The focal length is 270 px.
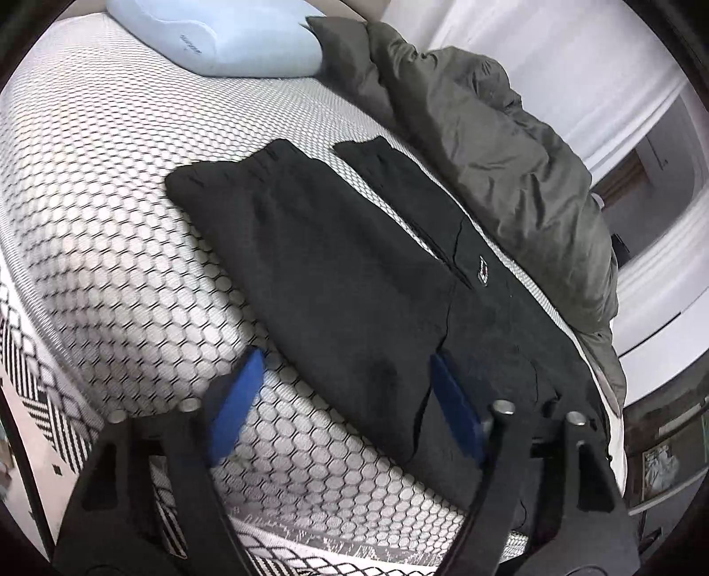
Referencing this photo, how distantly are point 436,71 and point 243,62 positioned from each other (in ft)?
1.261

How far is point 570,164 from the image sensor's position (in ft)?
1.527

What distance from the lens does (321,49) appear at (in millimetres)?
402

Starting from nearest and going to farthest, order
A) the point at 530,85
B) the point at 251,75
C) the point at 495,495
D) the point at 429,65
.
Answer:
the point at 495,495
the point at 251,75
the point at 429,65
the point at 530,85

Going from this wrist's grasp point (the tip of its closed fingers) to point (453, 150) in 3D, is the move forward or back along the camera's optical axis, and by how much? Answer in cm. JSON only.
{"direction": "forward", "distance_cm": 34.5}

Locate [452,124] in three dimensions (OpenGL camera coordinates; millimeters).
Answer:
(207, 309, -453)

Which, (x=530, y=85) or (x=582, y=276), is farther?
(x=530, y=85)

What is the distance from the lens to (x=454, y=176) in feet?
1.636

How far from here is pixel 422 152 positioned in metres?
0.517

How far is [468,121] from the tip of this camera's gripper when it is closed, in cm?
53.8

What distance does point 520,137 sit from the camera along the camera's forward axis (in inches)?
18.93

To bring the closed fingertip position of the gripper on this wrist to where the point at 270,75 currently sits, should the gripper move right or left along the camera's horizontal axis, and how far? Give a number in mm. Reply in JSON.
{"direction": "left", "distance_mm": 129}

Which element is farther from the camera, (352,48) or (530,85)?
(530,85)

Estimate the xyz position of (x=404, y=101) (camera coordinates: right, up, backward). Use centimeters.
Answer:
(11.7, 36.8, -47.0)

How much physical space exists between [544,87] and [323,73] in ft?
4.978

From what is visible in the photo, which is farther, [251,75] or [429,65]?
[429,65]

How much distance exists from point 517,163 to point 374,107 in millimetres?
331

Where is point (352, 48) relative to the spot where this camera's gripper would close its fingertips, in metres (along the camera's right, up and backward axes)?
(0.009, 0.506, -0.280)

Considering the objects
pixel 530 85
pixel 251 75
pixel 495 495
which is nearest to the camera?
pixel 495 495

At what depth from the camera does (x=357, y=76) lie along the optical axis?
457 millimetres

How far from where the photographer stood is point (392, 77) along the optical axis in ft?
1.490

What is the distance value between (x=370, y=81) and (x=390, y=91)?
47 mm

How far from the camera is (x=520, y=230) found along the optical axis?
494mm

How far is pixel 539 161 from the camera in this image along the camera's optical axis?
479 mm

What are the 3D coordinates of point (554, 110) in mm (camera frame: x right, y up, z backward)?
(1261, 1039, -1067)

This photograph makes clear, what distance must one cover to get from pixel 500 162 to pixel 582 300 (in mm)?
417

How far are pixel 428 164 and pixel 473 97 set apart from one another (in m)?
0.197
